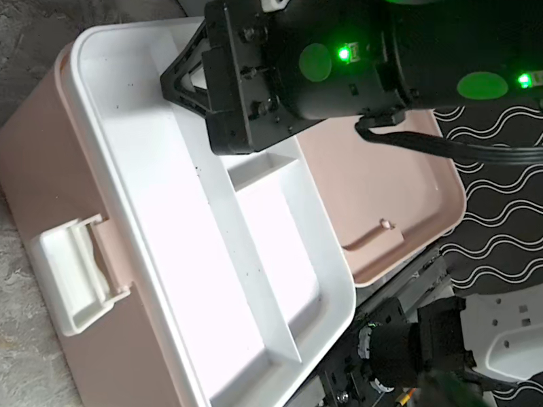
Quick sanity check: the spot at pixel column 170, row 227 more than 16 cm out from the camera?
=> Yes
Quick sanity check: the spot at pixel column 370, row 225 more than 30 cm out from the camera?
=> Yes
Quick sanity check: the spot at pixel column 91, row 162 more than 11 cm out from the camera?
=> Yes
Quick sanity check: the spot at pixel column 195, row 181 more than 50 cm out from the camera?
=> No
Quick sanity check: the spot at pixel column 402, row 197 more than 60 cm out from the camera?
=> No
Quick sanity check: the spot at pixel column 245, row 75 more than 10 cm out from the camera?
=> Yes
